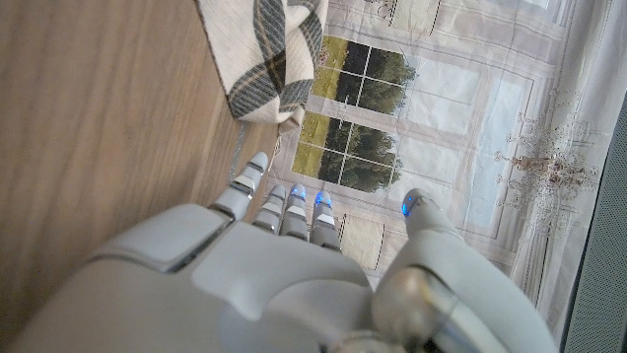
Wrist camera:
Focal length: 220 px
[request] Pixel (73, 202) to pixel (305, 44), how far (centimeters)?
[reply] 31.7
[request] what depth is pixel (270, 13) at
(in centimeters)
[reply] 22.4
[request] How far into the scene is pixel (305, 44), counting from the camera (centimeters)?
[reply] 33.5
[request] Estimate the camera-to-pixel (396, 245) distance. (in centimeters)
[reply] 56.2
